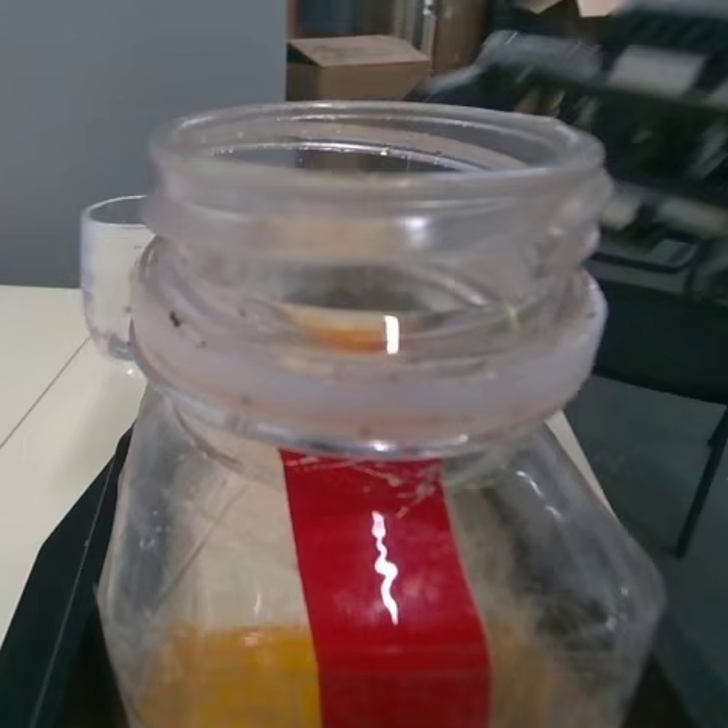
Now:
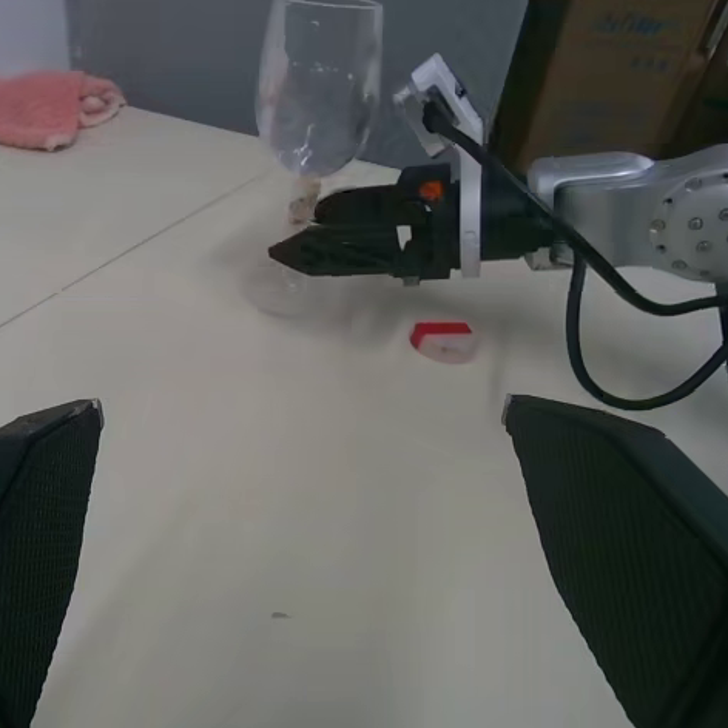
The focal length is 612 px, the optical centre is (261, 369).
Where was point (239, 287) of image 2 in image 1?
hidden
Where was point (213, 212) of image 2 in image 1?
[50, 399]
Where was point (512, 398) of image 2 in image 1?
on the gripper
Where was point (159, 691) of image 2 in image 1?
out of view
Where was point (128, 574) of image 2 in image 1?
out of view
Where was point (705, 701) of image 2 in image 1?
on the gripper
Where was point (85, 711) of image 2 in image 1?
out of view
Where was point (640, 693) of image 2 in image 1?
on the gripper
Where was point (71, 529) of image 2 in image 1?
on the gripper
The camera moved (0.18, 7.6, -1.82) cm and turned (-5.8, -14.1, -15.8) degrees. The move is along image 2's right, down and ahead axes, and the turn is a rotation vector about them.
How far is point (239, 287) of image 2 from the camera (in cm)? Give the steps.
Same point in image 1: hidden, so can't triangulate
Depth by eye ≈ 39.0 cm
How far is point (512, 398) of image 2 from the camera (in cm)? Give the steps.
Same point in image 1: it moves with the camera, so can't triangulate
Depth by eye ≈ 10.1 cm
